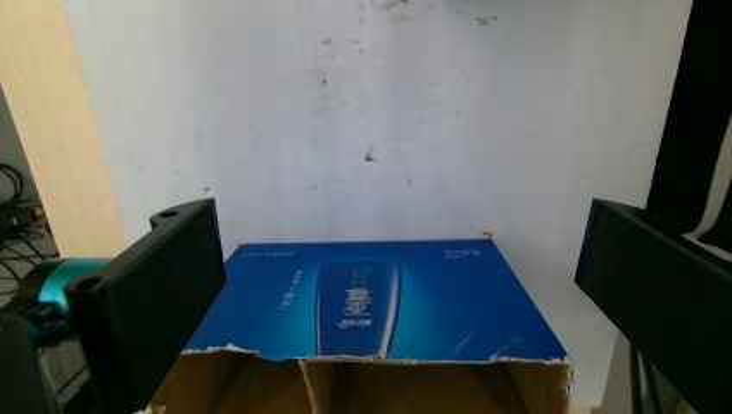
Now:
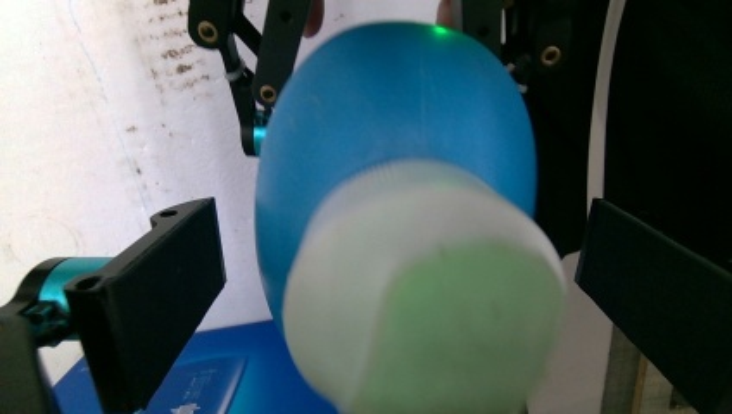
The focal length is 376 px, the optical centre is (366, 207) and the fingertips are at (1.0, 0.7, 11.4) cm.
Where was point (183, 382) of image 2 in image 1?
[347, 273]
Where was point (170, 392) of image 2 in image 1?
[336, 279]
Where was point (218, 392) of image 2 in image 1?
[384, 284]
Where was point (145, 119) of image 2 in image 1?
[341, 34]
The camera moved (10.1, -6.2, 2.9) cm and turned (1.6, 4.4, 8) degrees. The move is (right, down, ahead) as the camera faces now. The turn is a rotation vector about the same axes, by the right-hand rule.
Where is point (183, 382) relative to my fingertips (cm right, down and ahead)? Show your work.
In image 1: (347, 273)
Lens distortion: small
Corrected for the turn = (347, 273) rotated by (-1.6, -4.4, -8) degrees = (328, 288)
Parallax in x = 328 − 183 = 145 px
Pixels from centre = 328 − 366 = -38 px
Depth = (focal length × move right − pixels from centre × move ahead) ÷ parallax = (376 × 10.1 − (-38) × 2.9) ÷ 145 = (3797.6 − (-110.2)) ÷ 145 = 3907.8 ÷ 145 = 27.0 cm
Right of the camera = (x − centre x) × depth ÷ focal length = (183 − 366) × 27.0 ÷ 376 = -13.1 cm
Down from the camera = (y − centre y) × depth ÷ focal length = (382 − 207) × 27.0 ÷ 376 = 12.6 cm
From the fingertips = (right, down, depth) − fingertips = (-13.1, 12.6, 27.0) − (1.0, 0.7, 11.4) = (-14.1, 11.9, 15.6) cm
Would closing now pinch that exact spot? no
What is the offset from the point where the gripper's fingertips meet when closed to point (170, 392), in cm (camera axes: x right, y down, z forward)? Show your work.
In image 1: (336, 279)
Lens distortion: small
Corrected for the turn = (336, 279) rotated by (-1.6, -4.4, -8) degrees = (318, 296)
Parallax in x = 318 − 170 = 148 px
Pixels from centre = 318 − 366 = -48 px
Depth = (focal length × move right − pixels from centre × move ahead) ÷ parallax = (376 × 10.1 − (-48) × 2.9) ÷ 148 = (3797.6 − (-139.2)) ÷ 148 = 3936.8 ÷ 148 = 26.6 cm
Right of the camera ≈ -14.0 cm
Down from the camera ≈ 13.3 cm
From the fingertips = (right, down, depth) − fingertips = (-14.0, 13.3, 26.6) − (1.0, 0.7, 11.4) = (-15.0, 12.6, 15.2) cm
Would closing now pinch that exact spot? no
